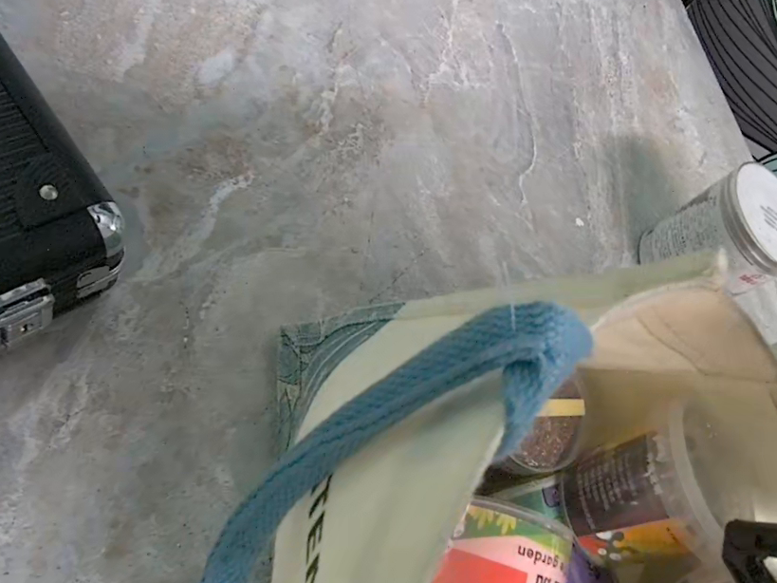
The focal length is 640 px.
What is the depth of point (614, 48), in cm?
64.6
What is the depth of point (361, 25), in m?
0.473
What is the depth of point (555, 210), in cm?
51.6
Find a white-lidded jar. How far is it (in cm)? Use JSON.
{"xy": [743, 218], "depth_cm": 47.8}
